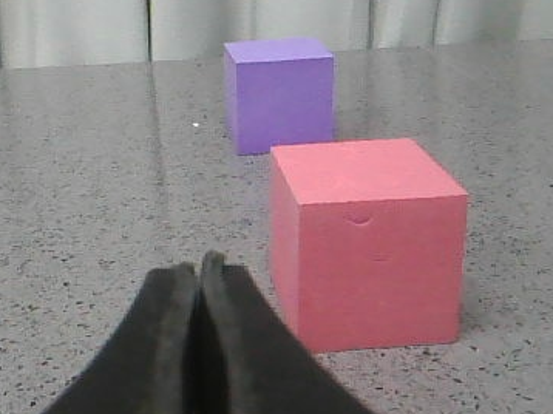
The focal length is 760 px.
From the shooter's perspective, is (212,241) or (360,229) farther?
(212,241)

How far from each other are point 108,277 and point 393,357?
12.7 centimetres

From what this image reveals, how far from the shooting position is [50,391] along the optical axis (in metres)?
0.26

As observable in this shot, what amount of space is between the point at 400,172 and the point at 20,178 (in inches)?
9.84

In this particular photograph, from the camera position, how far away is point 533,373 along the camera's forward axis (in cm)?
27.8

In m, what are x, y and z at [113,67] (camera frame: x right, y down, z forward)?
(-0.150, -0.129, 0.682)

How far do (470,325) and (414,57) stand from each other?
42.7cm

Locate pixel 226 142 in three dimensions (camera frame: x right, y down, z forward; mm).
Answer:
(-33, -42, 492)

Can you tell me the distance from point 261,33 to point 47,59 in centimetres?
20.7

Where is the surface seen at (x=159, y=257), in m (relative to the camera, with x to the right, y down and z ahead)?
(-0.054, 0.023, 0.351)

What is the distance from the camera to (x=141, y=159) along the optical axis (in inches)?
18.28

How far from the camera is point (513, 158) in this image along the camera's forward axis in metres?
0.46

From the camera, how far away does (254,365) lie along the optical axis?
8.7 centimetres

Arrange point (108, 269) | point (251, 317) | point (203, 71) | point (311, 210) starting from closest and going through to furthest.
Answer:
point (251, 317) → point (311, 210) → point (108, 269) → point (203, 71)

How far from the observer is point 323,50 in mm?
469

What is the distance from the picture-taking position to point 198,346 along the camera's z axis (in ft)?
0.35

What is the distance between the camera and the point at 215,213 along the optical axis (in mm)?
392

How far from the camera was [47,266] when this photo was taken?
341mm

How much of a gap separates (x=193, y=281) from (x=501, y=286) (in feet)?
0.79

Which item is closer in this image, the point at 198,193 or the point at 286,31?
the point at 198,193

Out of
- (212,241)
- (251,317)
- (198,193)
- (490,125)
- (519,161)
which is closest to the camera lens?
(251,317)

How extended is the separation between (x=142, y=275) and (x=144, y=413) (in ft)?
0.86

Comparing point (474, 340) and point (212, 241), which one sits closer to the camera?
point (474, 340)
